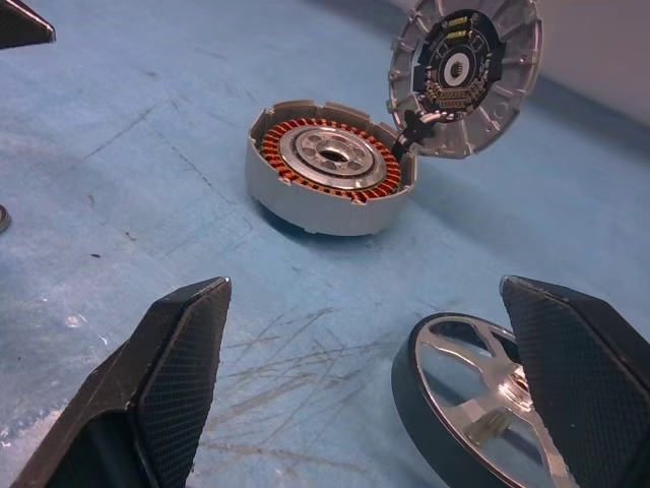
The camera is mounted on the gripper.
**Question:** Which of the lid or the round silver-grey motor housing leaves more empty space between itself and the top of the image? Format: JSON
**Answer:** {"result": "the round silver-grey motor housing"}

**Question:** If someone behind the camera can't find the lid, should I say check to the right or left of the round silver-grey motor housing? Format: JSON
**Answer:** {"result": "right"}

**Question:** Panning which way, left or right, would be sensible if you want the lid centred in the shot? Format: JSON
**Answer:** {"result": "right"}

